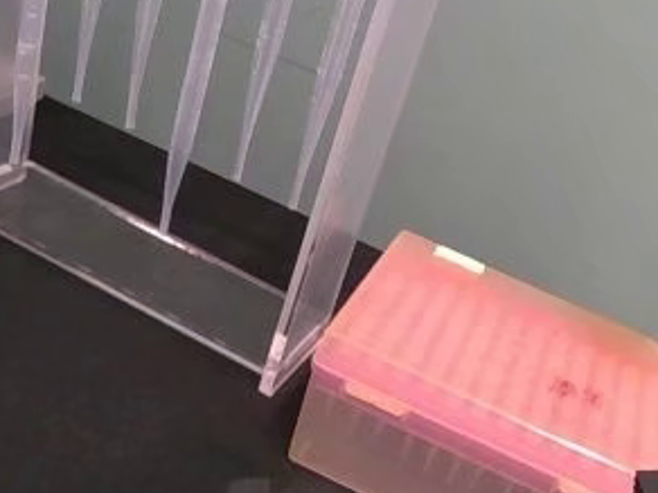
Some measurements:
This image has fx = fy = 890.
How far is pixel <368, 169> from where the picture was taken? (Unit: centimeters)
I'd say 29.6 cm.
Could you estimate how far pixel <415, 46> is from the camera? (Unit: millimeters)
About 276 mm.
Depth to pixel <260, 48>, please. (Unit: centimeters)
29.3 cm.
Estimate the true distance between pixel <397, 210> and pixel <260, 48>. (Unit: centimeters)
Close to 46.1 cm.
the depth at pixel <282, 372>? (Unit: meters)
Looks like 0.320 m.
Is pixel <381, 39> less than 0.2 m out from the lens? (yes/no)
No.
